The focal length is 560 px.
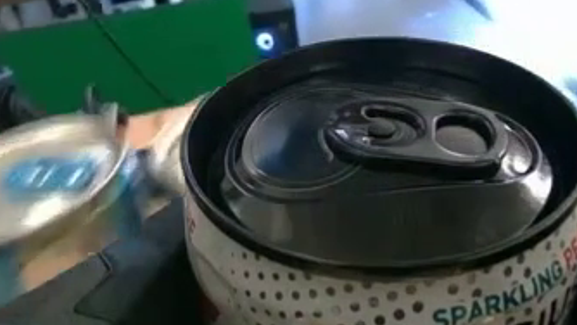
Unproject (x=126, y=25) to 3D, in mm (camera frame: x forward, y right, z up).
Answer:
(1451, -409, 352)

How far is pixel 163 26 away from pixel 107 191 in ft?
4.613

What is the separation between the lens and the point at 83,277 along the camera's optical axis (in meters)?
0.073

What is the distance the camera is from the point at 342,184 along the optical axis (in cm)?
7.5

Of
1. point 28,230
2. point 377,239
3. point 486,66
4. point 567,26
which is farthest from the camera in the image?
point 567,26

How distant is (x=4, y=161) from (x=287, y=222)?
114 mm

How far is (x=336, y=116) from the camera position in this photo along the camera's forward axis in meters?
0.084

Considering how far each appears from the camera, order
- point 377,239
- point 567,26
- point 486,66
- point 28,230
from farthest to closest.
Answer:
point 567,26
point 28,230
point 486,66
point 377,239

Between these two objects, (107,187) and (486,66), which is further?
(107,187)

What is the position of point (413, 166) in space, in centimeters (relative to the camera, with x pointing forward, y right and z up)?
(7.5, 1.7, -0.1)

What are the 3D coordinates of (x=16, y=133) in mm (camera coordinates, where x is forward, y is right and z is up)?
(162, -75, 8)

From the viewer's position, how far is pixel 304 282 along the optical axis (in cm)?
6.6

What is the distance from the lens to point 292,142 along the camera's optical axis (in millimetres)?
83

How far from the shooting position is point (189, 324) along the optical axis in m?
0.085

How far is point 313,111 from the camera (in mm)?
88

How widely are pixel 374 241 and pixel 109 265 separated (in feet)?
0.112

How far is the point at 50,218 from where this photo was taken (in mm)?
141

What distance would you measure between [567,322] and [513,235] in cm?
2.2

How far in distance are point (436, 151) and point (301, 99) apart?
2.4 cm

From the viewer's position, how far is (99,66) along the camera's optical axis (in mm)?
1463

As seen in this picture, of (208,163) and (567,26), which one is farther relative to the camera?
(567,26)

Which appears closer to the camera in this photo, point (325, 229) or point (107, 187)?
point (325, 229)
